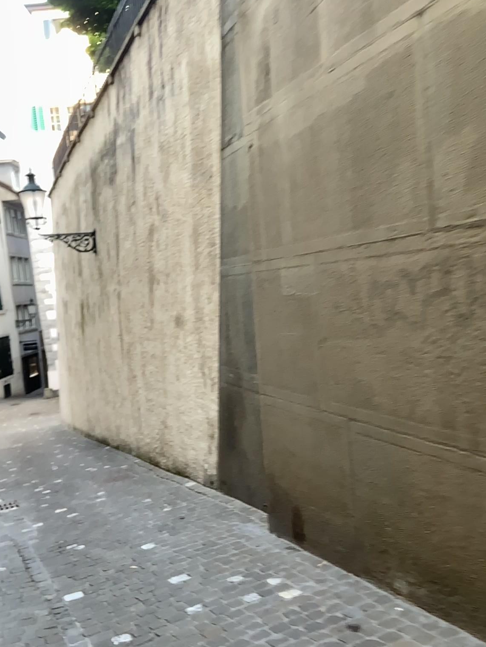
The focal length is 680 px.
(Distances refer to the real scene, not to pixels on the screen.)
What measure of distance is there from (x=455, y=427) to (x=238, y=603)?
4.76 ft

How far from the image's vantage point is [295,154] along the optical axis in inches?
153

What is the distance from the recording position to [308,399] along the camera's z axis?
402cm

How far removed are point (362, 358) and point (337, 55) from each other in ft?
4.94

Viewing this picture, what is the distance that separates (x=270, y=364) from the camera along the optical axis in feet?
15.0

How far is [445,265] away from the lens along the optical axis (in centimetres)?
279

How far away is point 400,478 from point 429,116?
5.36 feet

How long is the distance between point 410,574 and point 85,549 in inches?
97.3

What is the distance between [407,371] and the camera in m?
3.10

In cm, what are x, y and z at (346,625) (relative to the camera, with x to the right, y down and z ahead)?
(45, 132, 298)

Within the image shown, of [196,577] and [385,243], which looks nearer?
[385,243]

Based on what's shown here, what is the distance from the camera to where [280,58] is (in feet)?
13.1

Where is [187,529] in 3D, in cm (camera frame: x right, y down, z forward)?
(-40, 149, 493)

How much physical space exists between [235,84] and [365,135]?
5.93 feet

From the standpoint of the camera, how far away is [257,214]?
178 inches

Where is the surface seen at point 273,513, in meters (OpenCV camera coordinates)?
(0.21, 1.32, 4.73)

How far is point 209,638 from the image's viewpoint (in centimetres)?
309

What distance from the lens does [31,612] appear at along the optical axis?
3.70 metres

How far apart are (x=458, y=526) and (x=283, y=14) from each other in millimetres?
2898
